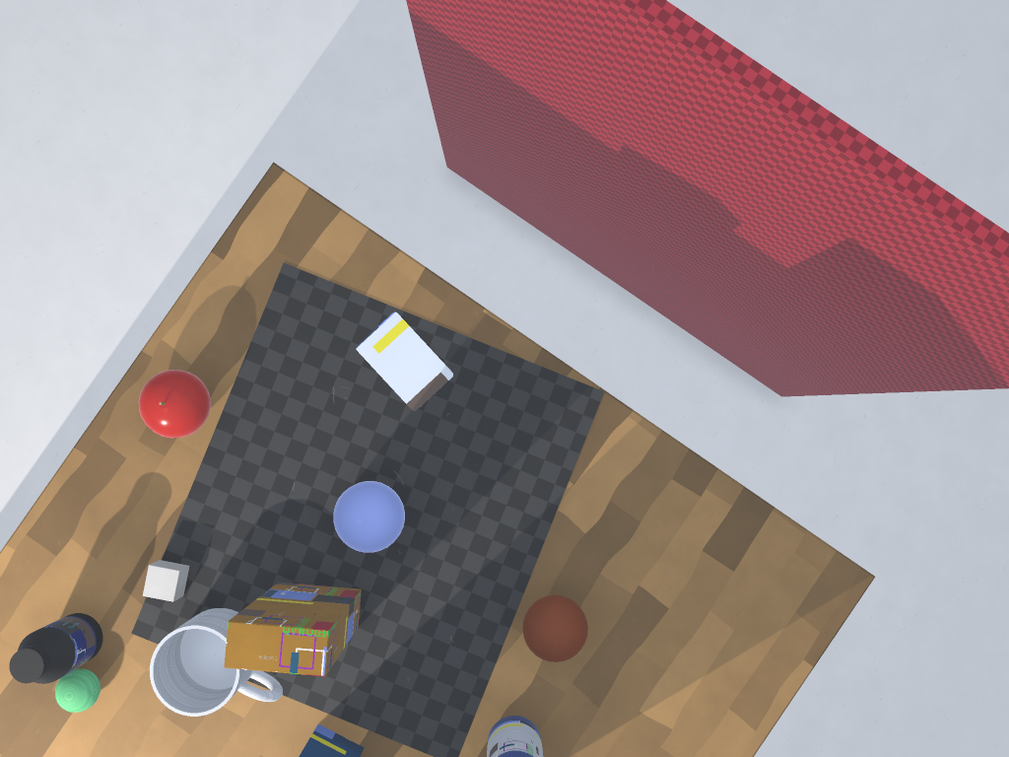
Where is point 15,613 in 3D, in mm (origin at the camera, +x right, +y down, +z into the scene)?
(-477, 229, 962)

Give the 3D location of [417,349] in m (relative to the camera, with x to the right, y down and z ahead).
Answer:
(-0.085, -0.028, 0.967)

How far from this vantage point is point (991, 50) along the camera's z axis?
180.7cm

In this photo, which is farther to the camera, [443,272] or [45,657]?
[443,272]

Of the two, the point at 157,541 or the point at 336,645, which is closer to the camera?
the point at 336,645

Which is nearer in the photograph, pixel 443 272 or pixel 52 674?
pixel 52 674

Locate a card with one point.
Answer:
[404,361]

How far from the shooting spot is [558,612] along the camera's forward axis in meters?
0.908

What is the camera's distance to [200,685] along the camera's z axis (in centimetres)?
95.4

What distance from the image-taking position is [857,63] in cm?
180.7

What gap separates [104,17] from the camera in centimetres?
181.1

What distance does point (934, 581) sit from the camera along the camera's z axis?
1780 mm

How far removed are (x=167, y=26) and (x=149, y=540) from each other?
1.199m

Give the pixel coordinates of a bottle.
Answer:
(56, 650)

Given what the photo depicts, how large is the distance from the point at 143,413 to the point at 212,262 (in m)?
0.164

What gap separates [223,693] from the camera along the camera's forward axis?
0.937 metres

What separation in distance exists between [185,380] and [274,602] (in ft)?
0.731

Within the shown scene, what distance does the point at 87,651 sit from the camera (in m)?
0.925

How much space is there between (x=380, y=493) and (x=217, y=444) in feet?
0.591
